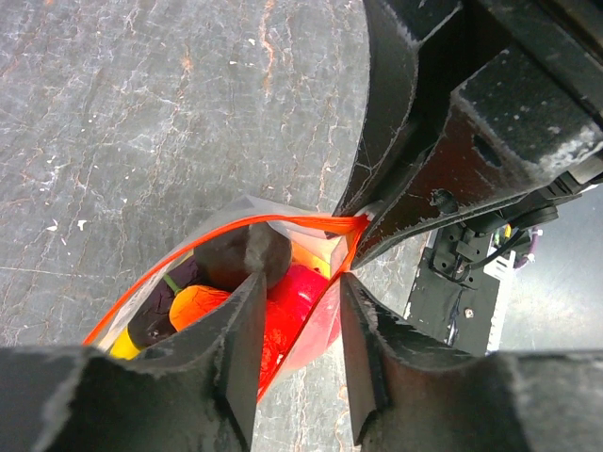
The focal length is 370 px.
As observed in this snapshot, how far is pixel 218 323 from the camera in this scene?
0.290 feet

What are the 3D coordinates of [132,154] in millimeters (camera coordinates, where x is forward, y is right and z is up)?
(397, -190, 77)

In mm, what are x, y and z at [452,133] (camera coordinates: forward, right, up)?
(76, 30, 19)

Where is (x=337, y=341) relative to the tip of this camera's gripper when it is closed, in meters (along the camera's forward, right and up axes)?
(0.245, 0.035, -0.105)

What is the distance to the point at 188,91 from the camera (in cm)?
44.0

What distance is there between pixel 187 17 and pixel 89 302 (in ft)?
1.217

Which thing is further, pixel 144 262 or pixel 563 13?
pixel 144 262

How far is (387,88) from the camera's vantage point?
9.4cm

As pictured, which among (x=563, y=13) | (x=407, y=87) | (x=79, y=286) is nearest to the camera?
(x=563, y=13)

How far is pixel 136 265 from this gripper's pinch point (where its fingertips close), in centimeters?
27.3

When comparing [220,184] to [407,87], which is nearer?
[407,87]

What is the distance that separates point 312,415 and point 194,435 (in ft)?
1.114

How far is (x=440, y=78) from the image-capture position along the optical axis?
0.082 m

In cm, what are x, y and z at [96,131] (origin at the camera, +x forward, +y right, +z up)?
(39.5, -22.8, 10.2)

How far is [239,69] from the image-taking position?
47.0cm

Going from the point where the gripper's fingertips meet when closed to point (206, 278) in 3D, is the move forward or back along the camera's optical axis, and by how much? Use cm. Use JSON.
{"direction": "forward", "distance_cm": 7.4}

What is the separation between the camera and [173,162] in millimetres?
407

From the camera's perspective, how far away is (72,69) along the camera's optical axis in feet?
1.342

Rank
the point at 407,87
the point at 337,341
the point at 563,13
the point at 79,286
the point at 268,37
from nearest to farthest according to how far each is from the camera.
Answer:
the point at 563,13, the point at 407,87, the point at 79,286, the point at 337,341, the point at 268,37

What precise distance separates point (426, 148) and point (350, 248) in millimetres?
55

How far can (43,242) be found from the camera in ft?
1.139

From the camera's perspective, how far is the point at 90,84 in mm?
409

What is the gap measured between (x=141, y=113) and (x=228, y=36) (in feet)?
0.535

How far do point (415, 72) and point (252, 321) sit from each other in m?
0.081

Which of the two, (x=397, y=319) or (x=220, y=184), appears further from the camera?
(x=220, y=184)

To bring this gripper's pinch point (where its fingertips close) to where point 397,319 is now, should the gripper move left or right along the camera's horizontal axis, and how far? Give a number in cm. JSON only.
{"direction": "right", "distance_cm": 2.5}

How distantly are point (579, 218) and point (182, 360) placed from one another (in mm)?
657
